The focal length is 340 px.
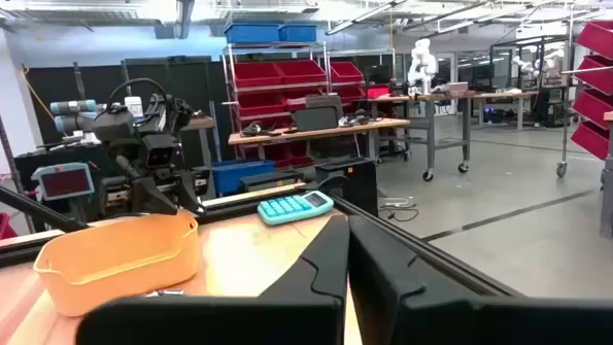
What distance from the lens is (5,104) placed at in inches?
166.35

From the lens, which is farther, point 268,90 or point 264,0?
point 264,0

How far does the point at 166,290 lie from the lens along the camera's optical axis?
493 mm

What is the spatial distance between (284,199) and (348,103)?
3.342 m

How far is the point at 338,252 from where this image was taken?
0.248ft

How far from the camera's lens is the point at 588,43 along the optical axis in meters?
2.852

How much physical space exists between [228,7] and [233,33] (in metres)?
1.371

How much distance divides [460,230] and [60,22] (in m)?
5.488

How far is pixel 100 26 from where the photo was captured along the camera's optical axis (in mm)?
4672

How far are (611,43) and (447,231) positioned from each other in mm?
2141

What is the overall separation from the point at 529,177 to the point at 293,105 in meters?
2.709

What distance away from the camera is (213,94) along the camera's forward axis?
3900 millimetres

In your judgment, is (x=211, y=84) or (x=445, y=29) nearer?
(x=211, y=84)

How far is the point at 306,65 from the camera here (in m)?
3.618

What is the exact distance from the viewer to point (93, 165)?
232.6cm

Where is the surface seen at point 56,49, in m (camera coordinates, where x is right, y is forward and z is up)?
(-3.393, 4.538, 1.663)

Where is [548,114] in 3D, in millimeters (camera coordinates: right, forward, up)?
(4081, 5415, 971)

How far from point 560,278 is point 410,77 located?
101.34 inches

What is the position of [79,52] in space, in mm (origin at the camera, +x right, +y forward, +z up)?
(-3133, 4622, 1668)

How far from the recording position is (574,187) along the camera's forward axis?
10.240ft

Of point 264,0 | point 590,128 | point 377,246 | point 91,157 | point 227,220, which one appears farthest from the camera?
point 264,0

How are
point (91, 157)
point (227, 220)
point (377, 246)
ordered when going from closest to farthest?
1. point (377, 246)
2. point (227, 220)
3. point (91, 157)
